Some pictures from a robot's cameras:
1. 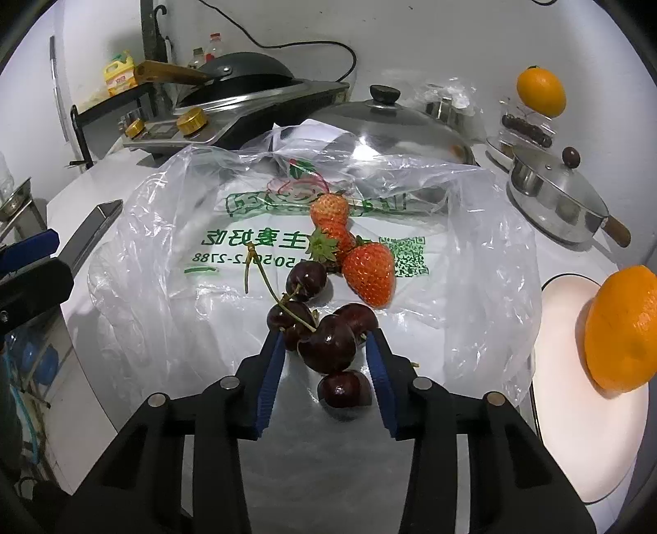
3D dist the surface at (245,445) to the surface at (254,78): 55.8 cm
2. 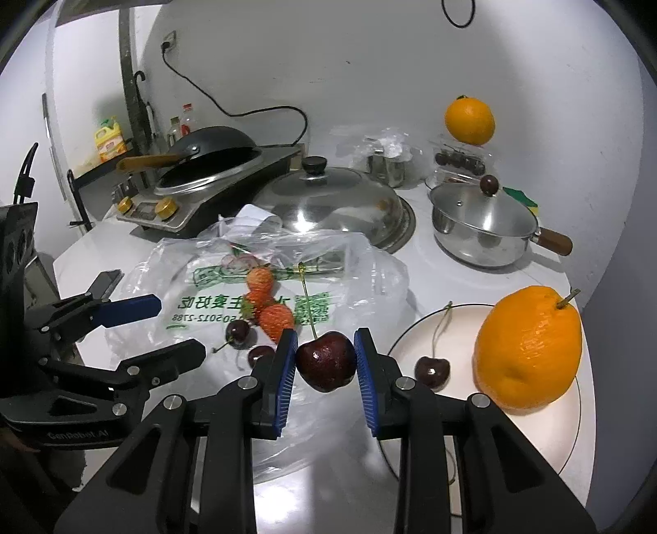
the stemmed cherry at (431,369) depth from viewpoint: 16.7 cm
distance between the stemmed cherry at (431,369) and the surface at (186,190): 47.8 cm
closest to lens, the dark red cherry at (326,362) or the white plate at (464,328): the dark red cherry
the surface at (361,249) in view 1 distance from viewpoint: 15.8 cm
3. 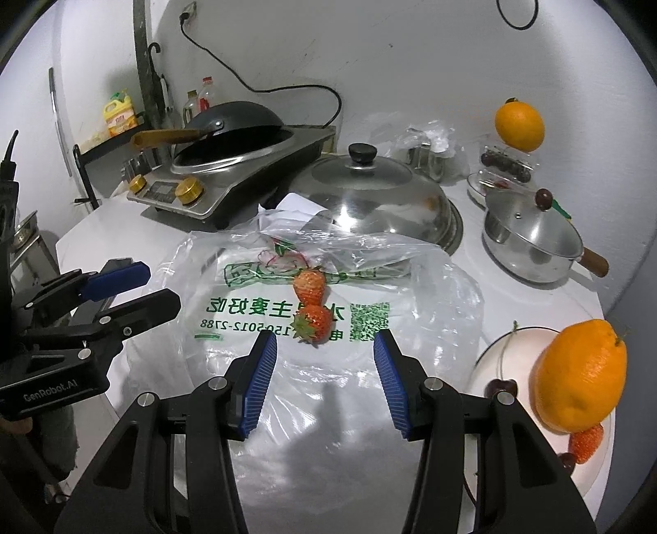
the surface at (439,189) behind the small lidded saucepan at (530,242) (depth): 12.6 cm
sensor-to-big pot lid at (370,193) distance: 30.7 cm
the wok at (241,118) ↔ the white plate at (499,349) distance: 59.5 cm
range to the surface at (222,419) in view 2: 5.9 cm
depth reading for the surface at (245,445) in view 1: 10.2 cm
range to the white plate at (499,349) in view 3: 16.8 cm
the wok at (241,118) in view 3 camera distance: 46.2 cm
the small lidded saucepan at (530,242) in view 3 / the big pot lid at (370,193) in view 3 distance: 20.9 cm
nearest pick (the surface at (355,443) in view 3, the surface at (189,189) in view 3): the surface at (355,443) in view 3
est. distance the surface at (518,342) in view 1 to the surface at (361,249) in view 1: 10.8 cm
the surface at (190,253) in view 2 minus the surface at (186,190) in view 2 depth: -11.2 cm
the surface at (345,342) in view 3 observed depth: 22.3 cm
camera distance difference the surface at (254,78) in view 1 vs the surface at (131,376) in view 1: 26.8 cm
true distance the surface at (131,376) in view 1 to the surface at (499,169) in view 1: 54.0 cm
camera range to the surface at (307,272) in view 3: 25.0 cm
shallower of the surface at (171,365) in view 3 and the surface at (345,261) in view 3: the surface at (171,365) in view 3
